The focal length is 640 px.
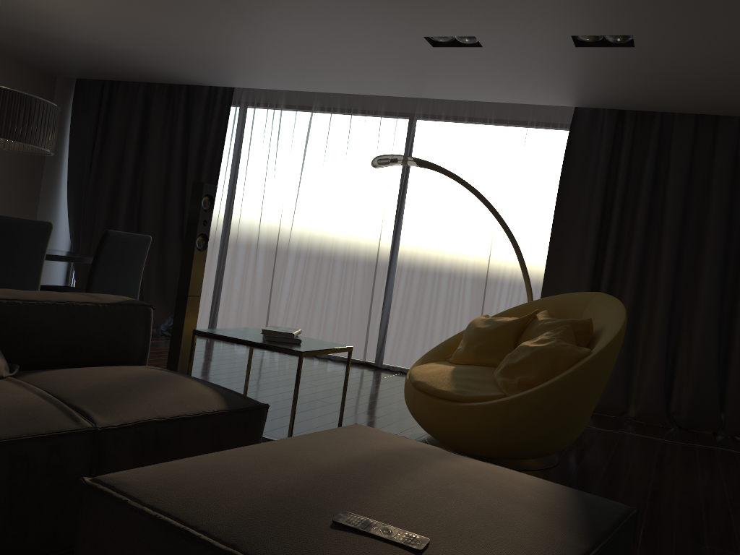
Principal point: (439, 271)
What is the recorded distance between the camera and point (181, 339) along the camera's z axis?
3.21 metres

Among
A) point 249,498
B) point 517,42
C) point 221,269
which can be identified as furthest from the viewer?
point 221,269

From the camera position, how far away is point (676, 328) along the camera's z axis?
17.1 ft

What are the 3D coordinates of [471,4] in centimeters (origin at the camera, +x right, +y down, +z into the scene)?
(18, -150, 357)

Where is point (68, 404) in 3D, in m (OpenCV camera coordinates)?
(-1.15, 0.41, 1.97)

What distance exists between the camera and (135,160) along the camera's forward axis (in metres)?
6.71

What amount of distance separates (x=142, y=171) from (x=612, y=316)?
542 centimetres

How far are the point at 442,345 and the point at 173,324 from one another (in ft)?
5.89

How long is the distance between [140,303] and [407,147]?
3.71 m

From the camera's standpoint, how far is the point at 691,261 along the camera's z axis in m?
5.17

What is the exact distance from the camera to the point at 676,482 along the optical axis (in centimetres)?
358

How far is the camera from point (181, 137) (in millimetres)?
6587

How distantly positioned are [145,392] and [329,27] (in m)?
2.89

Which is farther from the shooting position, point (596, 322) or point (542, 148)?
point (542, 148)

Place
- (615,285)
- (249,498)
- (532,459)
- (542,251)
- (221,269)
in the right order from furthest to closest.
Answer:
(221,269)
(542,251)
(615,285)
(532,459)
(249,498)

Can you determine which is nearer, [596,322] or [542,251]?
[596,322]

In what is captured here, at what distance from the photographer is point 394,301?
20.0 feet

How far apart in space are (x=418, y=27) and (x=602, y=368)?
7.82 ft

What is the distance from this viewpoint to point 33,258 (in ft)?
11.4

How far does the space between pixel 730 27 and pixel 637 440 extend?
2.76 m

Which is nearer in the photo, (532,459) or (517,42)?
(532,459)

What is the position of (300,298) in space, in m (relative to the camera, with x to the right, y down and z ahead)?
(-1.40, 0.27, 6.36)

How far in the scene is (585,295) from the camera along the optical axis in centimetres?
404
